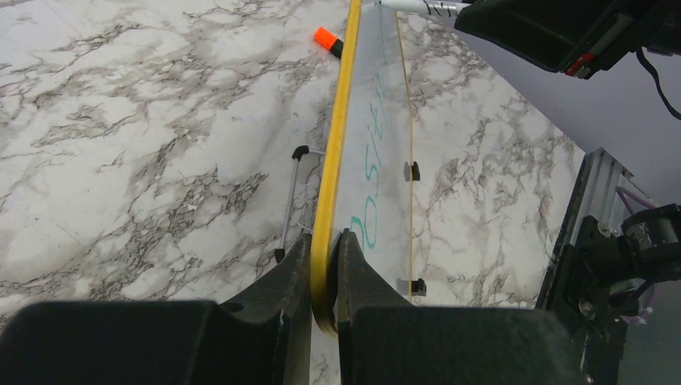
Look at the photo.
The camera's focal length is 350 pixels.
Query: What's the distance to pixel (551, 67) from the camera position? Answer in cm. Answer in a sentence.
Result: The depth of pixel (551, 67) is 24.6 cm.
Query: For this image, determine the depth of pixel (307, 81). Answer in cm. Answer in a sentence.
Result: The distance between the lens and pixel (307, 81) is 49.7 cm.
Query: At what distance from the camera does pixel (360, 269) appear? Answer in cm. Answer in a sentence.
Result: Pixel (360, 269) is at a depth of 10.3 cm.
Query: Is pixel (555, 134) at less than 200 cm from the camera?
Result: Yes.
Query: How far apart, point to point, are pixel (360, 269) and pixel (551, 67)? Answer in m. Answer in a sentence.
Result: Measured in 3D, the distance from pixel (360, 269) to pixel (551, 67) is 0.232 m.
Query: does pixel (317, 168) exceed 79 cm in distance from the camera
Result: No.
